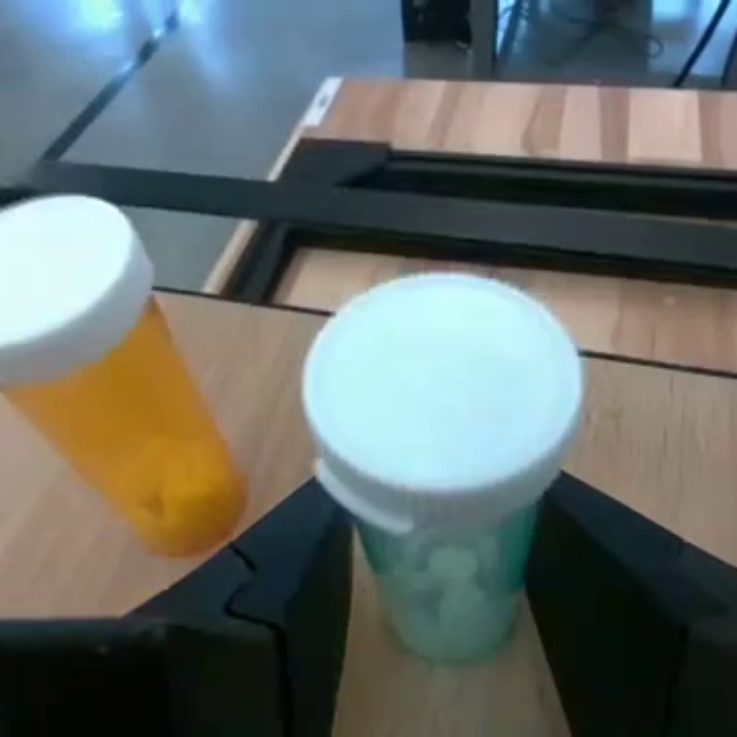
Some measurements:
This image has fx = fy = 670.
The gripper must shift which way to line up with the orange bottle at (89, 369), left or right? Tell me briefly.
Pretty sure it's left.
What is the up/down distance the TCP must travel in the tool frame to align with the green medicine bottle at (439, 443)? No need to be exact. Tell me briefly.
Roughly 0.03 metres up.
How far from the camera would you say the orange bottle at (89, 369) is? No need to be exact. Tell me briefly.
Maybe 0.08 metres.
